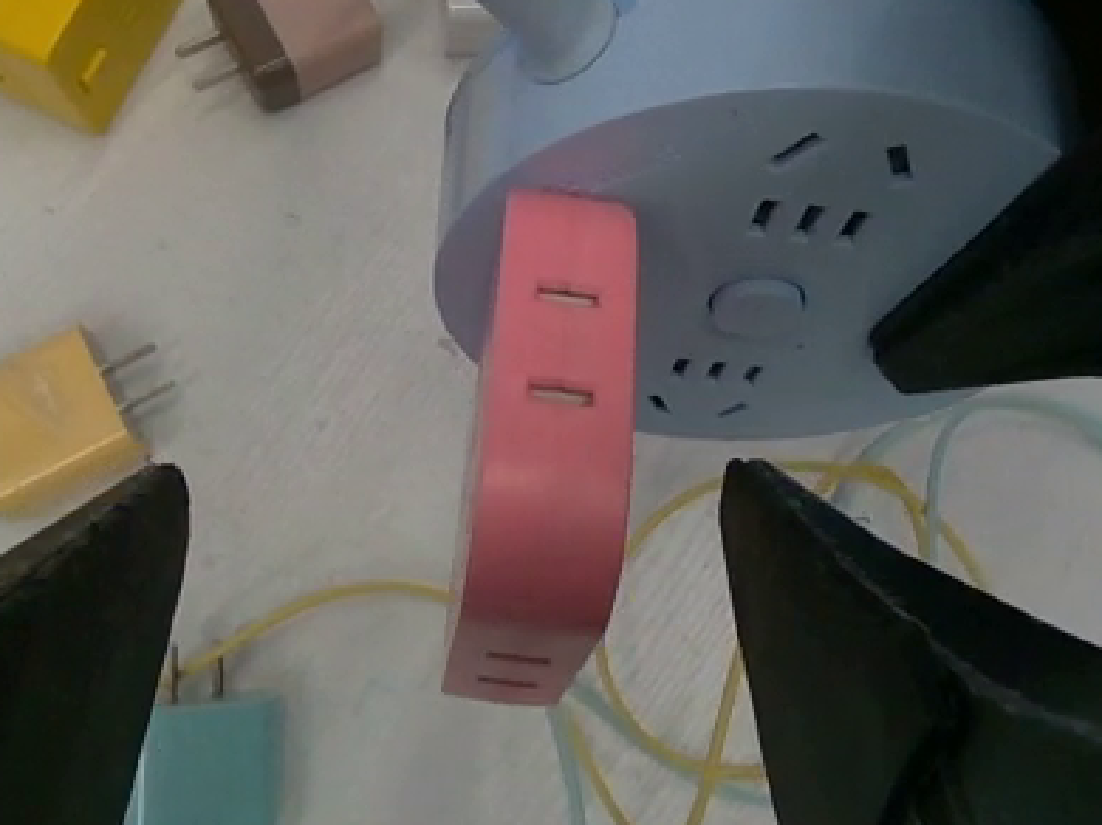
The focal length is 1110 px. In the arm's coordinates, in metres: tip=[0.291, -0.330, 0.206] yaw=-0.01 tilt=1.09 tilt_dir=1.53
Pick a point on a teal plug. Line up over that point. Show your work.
Teal plug: at (202, 815)
Where the gripper would land: (457, 476)
Gap right in the picture ≈ -0.062 m
Gap up in the picture ≈ -0.074 m
Picture right, in the arm's axes = (cos(yaw), sin(yaw)) = (cos(-0.01), sin(-0.01)) = (1.000, -0.010)
Picture up, in the arm's axes = (-sin(yaw), cos(yaw)) = (0.010, 1.000)
Move = gap right × picture right + gap up × picture up = -0.062 × (1.000, -0.010) + (-0.074) × (0.010, 1.000) = (-0.063, -0.073) m
New position = tip + move = (0.291, -0.330) + (-0.063, -0.073) = (0.228, -0.403) m
Length of the move = √((-0.063)² + (-0.073)²) = 0.096 m
Already lined up (within 0.02 m)? 0.096 ≥ 0.02, so no
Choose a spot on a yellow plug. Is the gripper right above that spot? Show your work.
Yellow plug: at (43, 433)
Where the gripper would land: (457, 476)
Gap right in the picture ≈ -0.111 m
Gap up in the picture ≈ 0.025 m
Picture right, in the arm's axes = (cos(yaw), sin(yaw)) = (cos(-0.01), sin(-0.01)) = (1.000, -0.010)
Picture up, in the arm's axes = (-sin(yaw), cos(yaw)) = (0.010, 1.000)
Move = gap right × picture right + gap up × picture up = -0.111 × (1.000, -0.010) + 0.025 × (0.010, 1.000) = (-0.111, 0.026) m
New position = tip + move = (0.291, -0.330) + (-0.111, 0.026) = (0.180, -0.304) m
Length of the move = √((-0.111)² + 0.026²) = 0.114 m
Lined up (within 0.02 m)? 0.114 ≥ 0.02, so no
